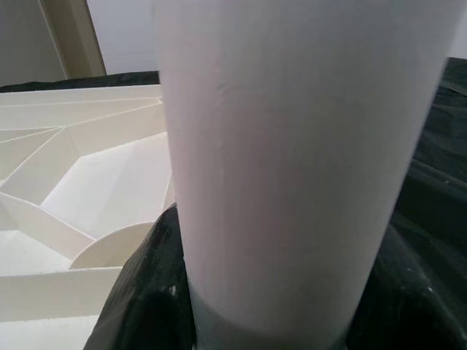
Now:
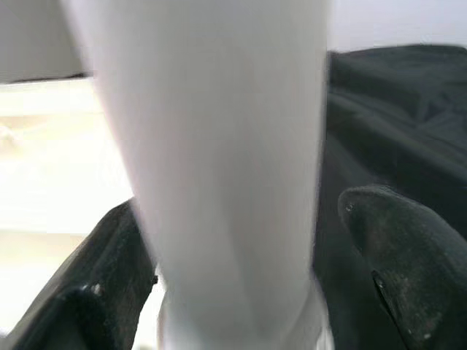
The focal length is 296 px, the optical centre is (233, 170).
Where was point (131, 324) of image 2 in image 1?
on the gripper
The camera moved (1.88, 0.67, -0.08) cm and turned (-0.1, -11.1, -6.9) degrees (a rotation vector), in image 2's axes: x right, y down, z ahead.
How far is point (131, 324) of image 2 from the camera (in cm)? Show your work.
In image 1: it moves with the camera, so can't triangulate
Depth ~ 6.8 cm
